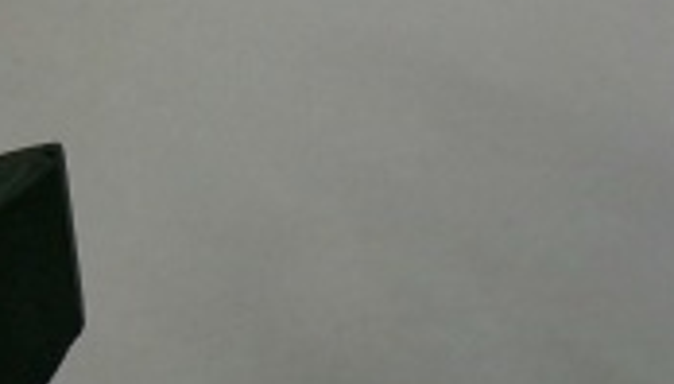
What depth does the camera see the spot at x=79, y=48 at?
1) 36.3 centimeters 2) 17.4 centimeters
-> 2
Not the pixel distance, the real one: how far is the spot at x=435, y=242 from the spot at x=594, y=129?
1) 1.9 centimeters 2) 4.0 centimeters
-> 2
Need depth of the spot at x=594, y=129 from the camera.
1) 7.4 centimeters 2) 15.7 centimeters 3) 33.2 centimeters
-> 2
